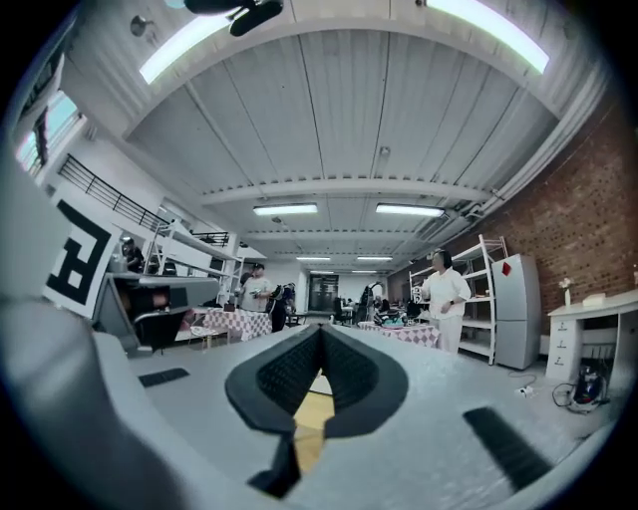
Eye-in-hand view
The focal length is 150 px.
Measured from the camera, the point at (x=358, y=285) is 5.51 m away.
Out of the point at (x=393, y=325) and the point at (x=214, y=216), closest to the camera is the point at (x=393, y=325).
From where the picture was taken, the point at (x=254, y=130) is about 1.42 m away.
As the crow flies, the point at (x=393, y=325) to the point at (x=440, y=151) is 2.20 m.
